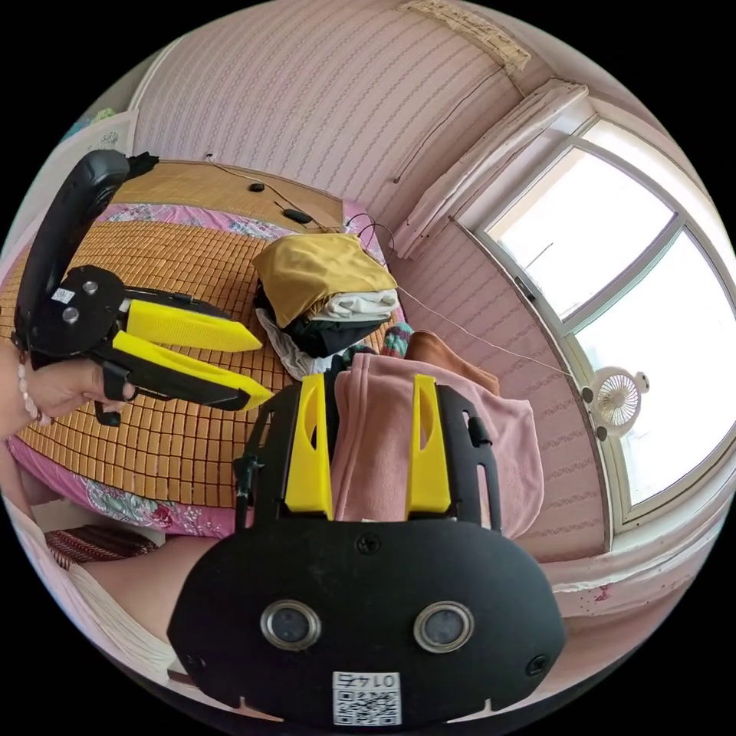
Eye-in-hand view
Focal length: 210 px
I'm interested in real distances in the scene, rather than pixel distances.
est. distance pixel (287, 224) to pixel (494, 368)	130.3 cm
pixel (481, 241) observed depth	137.0 cm
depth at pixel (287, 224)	82.1 cm
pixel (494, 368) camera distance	108.4 cm
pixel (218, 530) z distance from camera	27.3 cm
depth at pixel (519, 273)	112.8 cm
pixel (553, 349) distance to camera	78.6 cm
